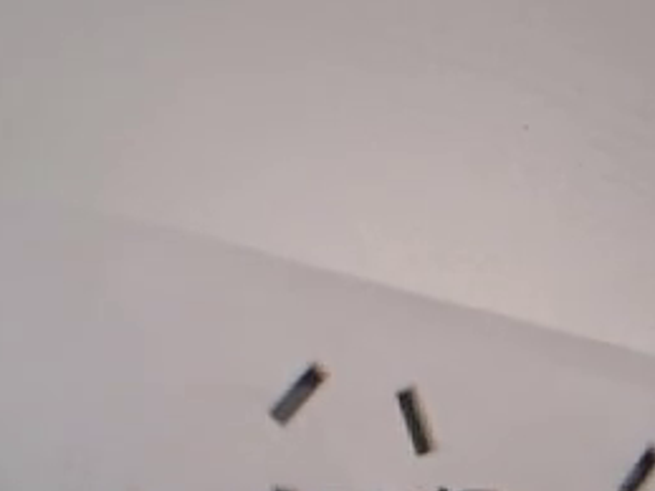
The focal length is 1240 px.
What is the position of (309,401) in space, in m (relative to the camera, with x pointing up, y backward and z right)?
(-0.016, -0.130, -0.002)

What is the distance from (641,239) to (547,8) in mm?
41

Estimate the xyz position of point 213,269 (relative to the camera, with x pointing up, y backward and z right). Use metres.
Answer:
(-0.003, -0.131, -0.012)

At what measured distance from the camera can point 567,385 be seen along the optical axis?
0.139 m

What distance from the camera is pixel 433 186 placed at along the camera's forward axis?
0.604 ft

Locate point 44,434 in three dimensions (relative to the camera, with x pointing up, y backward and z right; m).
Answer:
(-0.018, -0.121, -0.027)

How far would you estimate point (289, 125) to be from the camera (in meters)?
0.181

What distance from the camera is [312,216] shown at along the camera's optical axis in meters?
0.177

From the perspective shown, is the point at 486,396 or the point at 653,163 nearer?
the point at 486,396

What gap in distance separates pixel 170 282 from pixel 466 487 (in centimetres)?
3.8

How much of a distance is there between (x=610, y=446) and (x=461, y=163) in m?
0.061

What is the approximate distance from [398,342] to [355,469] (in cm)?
1.5

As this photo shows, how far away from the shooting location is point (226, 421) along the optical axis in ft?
0.415

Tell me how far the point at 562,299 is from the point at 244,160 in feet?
0.169

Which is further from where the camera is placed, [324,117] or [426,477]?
[324,117]

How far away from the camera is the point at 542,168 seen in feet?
0.627

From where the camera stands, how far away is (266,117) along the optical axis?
18.1 centimetres

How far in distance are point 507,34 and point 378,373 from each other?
8.5 centimetres

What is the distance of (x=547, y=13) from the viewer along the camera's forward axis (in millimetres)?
203

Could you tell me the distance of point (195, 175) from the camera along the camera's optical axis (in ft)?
0.574
